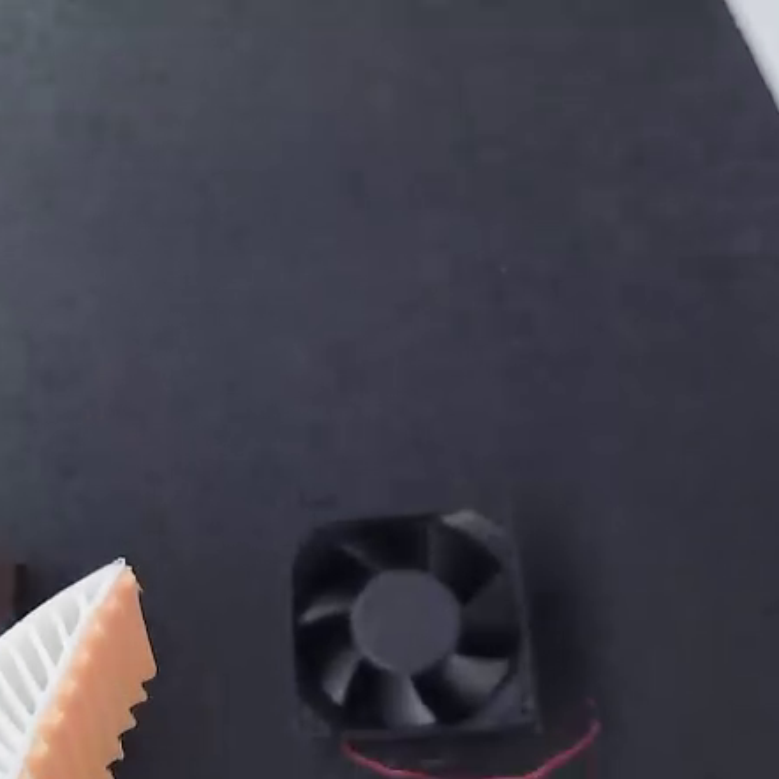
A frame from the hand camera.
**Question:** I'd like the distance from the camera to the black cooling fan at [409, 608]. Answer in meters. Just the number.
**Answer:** 0.370

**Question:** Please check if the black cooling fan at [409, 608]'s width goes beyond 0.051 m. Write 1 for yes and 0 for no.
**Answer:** 1

